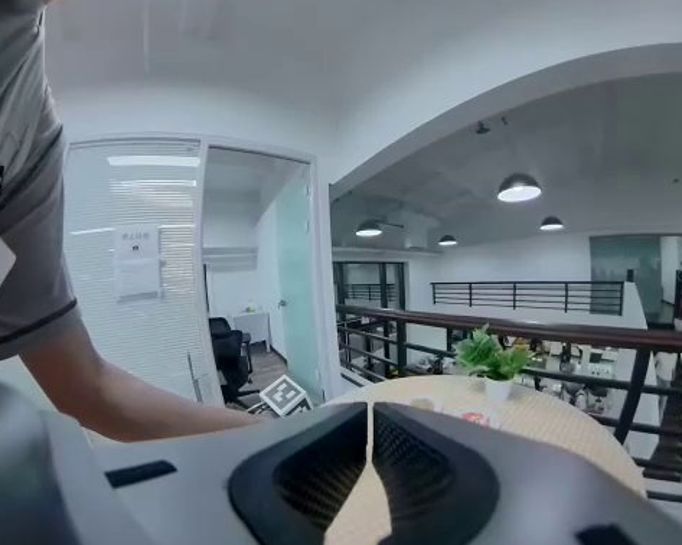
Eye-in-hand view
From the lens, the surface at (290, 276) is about 2.335 m away.
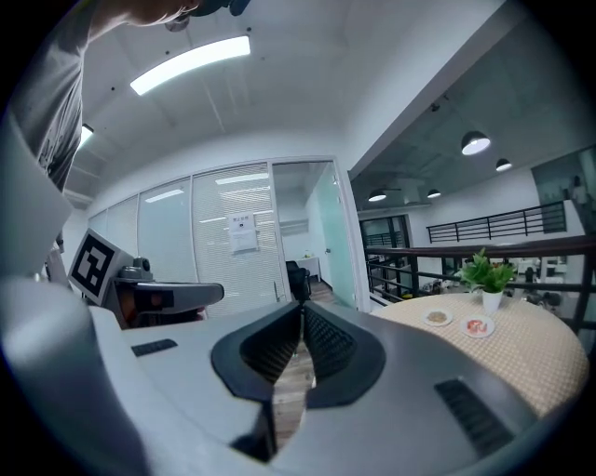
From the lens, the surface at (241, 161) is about 1.692 m away.
